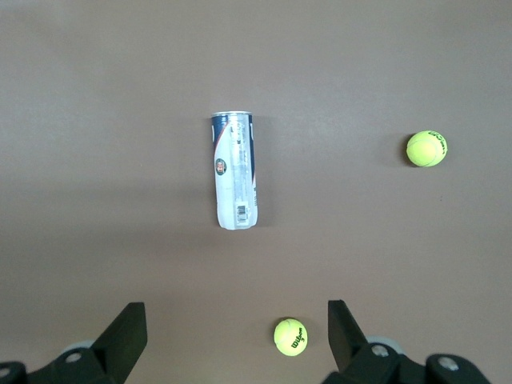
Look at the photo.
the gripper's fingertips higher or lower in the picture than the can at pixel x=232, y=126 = lower
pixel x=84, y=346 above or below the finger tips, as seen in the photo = below
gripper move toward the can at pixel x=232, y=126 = 1 inch to the left, 5 inches up, 15 inches forward
